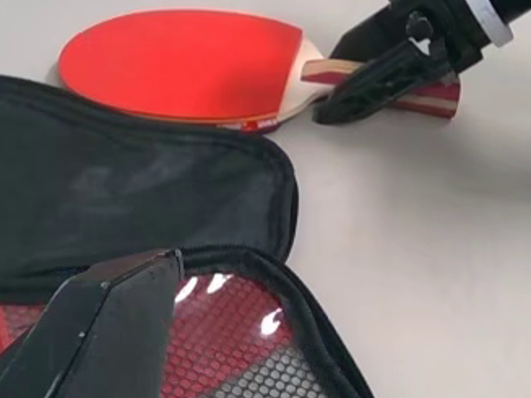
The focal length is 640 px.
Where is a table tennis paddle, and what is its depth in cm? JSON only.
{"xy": [231, 69], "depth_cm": 42.1}
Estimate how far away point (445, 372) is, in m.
0.257
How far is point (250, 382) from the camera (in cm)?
23.6
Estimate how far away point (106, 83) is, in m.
0.389
